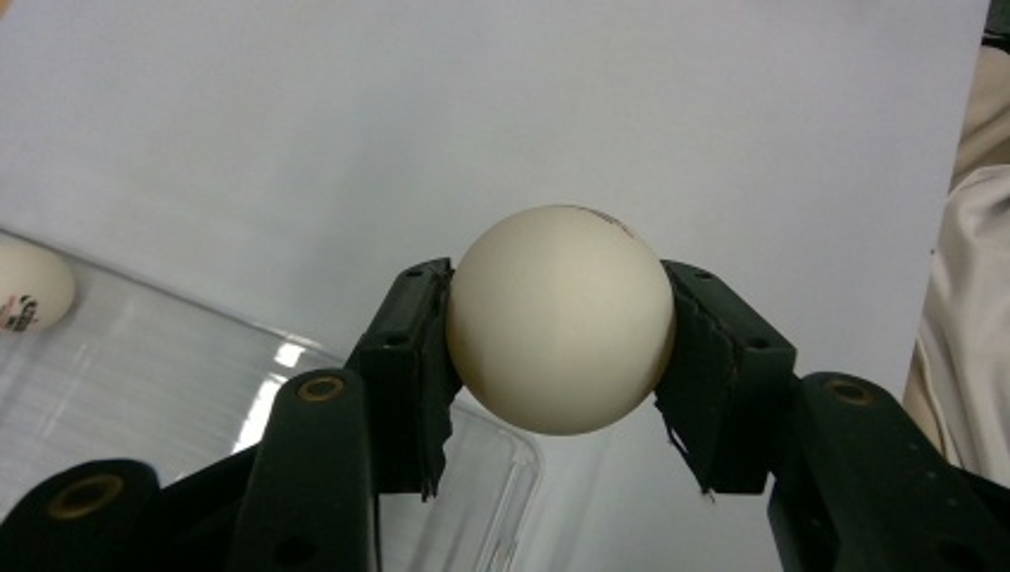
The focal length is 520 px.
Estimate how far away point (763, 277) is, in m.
0.258
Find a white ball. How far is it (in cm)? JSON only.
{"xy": [36, 277], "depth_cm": 21.5}
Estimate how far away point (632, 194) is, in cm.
26.4
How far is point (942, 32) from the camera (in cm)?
28.8
